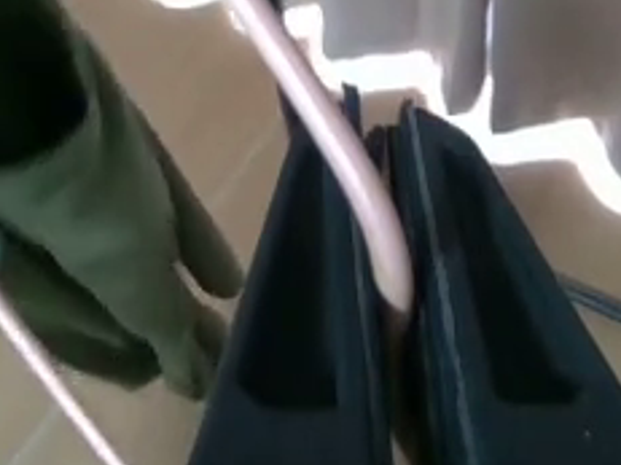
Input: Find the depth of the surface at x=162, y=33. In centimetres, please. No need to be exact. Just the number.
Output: 133
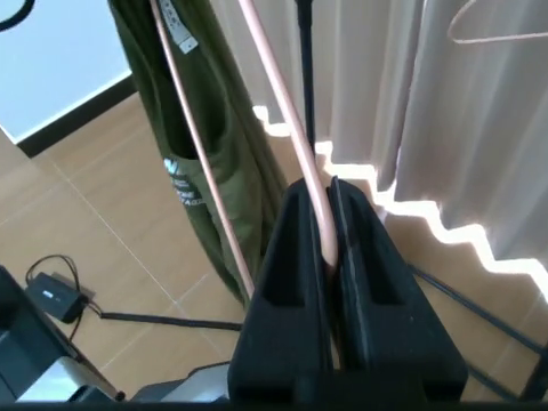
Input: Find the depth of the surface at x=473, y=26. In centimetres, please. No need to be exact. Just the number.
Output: 69
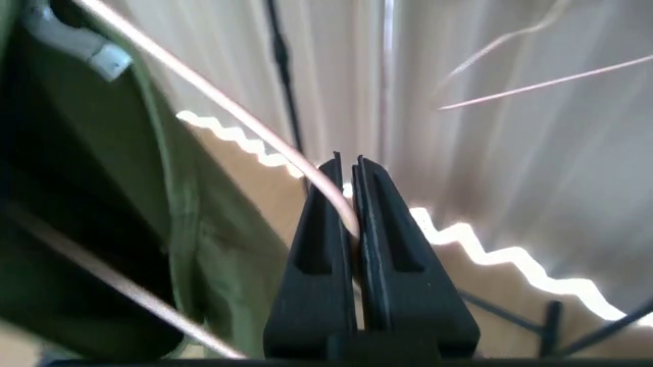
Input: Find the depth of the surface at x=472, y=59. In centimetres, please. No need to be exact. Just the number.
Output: 68
